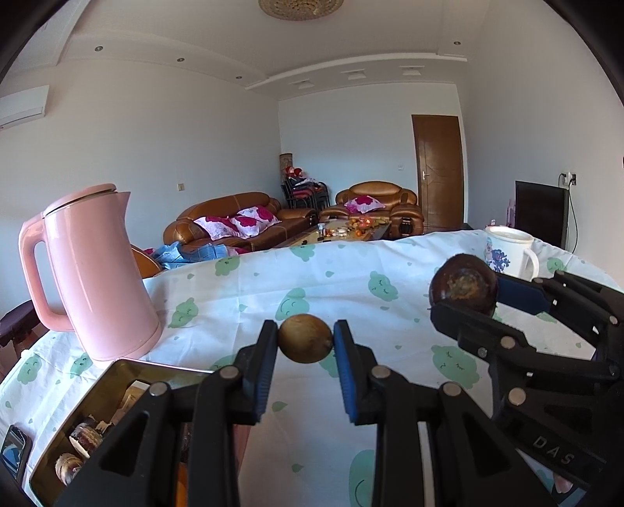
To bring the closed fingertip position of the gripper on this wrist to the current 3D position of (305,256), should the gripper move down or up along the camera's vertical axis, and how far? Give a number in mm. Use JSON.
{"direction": "up", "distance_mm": 51}

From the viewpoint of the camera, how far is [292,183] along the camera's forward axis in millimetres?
4072

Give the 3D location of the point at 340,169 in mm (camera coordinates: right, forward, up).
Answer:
(634, 4076, 1768)

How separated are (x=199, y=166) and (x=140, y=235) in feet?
3.992

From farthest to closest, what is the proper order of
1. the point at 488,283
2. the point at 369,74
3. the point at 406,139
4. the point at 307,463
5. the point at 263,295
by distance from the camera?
the point at 406,139
the point at 369,74
the point at 263,295
the point at 307,463
the point at 488,283

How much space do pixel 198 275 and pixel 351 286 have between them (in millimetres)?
253

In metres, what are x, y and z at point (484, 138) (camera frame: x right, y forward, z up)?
(2.543, 2.296, 1.825)

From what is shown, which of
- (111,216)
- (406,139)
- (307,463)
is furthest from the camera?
(406,139)

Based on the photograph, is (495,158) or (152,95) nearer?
(152,95)

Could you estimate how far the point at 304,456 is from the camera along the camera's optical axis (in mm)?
134

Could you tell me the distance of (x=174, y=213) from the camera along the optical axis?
7.992 ft

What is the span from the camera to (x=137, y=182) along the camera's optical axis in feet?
6.379

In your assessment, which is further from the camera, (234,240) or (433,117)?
(433,117)

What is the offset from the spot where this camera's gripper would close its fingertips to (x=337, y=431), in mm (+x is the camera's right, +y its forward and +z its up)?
(25, 22, -94)

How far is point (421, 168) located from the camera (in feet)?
11.645

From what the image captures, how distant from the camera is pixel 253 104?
3.445 meters

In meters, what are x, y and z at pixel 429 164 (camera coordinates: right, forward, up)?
(2.155, 3.470, 1.772)

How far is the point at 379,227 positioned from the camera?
218.5 centimetres

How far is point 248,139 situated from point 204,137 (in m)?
0.954

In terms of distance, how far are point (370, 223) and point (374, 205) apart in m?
1.400

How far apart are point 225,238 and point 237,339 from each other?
205.5 centimetres

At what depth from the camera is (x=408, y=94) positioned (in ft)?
10.179

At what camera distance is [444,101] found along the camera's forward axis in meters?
2.896

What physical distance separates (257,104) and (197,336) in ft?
14.780

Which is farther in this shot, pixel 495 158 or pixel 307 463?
pixel 495 158

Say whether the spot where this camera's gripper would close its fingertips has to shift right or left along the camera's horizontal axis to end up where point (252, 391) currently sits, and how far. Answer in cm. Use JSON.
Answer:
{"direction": "left", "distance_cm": 1.8}

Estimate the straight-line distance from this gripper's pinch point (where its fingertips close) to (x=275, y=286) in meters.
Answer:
0.242
